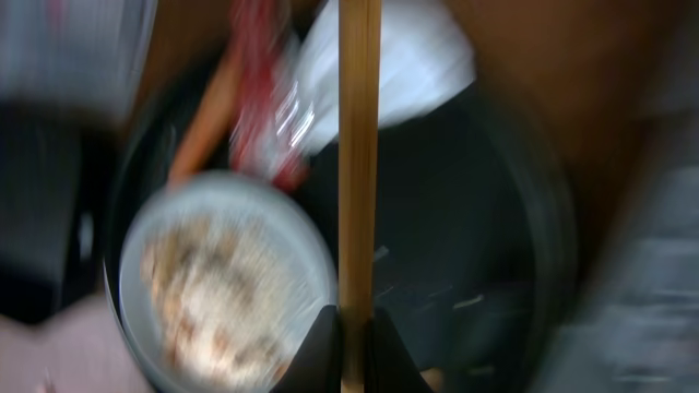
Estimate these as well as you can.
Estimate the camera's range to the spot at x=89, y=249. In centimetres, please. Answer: About 32.0 centimetres
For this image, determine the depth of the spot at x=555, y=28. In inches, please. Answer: About 9.5 inches
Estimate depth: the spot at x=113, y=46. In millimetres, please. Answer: About 308 millimetres
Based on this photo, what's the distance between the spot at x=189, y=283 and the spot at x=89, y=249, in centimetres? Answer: About 11.9 centimetres
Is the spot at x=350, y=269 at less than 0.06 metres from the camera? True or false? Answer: False
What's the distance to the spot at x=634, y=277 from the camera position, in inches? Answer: About 7.8 inches
